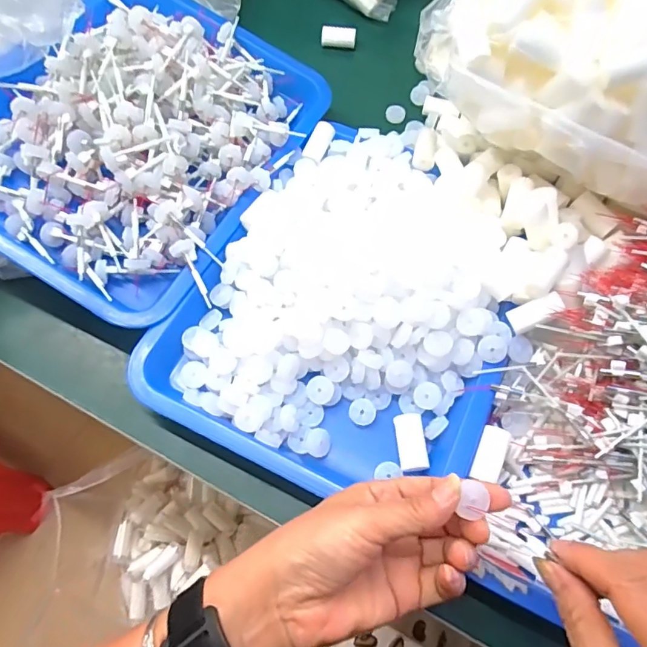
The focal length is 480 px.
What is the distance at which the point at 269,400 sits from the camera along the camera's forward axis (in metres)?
0.367

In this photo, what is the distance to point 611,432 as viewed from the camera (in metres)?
0.334

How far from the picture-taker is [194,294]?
15.80 inches

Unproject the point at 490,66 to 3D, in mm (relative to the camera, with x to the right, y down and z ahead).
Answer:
(120, -184, 348)

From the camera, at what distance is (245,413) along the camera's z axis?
354mm

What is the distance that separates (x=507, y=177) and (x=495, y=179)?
1.1cm

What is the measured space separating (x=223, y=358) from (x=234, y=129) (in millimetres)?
217

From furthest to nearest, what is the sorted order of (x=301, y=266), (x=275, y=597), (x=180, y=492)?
(x=180, y=492) → (x=301, y=266) → (x=275, y=597)

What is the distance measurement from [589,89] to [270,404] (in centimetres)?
31.3

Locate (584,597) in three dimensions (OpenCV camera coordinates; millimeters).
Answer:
(126, 132, 235)

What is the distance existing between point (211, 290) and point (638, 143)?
0.344 m

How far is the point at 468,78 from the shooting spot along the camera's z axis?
35.0cm

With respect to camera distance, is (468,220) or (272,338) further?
(468,220)

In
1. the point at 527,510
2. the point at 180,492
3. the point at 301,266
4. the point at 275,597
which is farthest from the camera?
the point at 180,492

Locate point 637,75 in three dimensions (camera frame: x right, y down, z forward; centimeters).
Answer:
(20.8, -16.5, 32.2)

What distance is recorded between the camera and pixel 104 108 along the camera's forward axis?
410mm

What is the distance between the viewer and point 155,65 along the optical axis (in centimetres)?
43.0

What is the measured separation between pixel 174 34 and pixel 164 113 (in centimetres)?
7.2

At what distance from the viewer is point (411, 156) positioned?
0.456 meters

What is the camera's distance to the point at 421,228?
1.375 ft

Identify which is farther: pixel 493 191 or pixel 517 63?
pixel 493 191

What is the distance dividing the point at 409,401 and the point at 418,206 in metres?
0.172

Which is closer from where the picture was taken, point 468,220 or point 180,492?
point 468,220
